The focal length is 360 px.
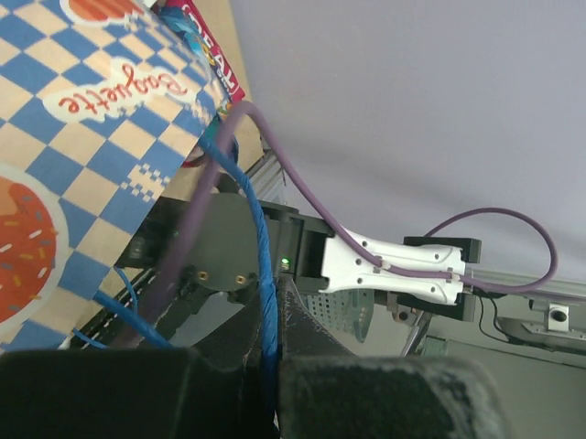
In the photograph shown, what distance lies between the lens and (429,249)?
0.368 meters

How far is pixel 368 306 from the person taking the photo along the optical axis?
110.1 cm

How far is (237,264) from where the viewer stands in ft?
0.676

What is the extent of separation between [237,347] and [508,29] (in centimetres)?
66.5

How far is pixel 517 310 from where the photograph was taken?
811 mm

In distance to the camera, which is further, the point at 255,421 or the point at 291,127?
the point at 291,127

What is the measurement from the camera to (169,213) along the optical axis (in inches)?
8.94

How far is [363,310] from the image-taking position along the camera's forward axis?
3.488ft

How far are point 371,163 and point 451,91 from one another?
212 millimetres

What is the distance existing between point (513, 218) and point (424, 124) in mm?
268

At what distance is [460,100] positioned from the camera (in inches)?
24.80

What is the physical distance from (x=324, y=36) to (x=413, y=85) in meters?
0.188

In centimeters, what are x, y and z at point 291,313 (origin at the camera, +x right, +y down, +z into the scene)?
(-0.2, 2.5, 10.0)

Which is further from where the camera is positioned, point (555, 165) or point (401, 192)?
point (401, 192)

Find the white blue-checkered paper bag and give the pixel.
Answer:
(82, 146)

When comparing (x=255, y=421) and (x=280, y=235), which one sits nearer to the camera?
(x=255, y=421)

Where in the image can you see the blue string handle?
(263, 265)

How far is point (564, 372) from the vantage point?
9.550 feet

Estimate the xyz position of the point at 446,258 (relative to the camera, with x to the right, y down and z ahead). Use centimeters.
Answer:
(15.4, 3.7, 36.8)
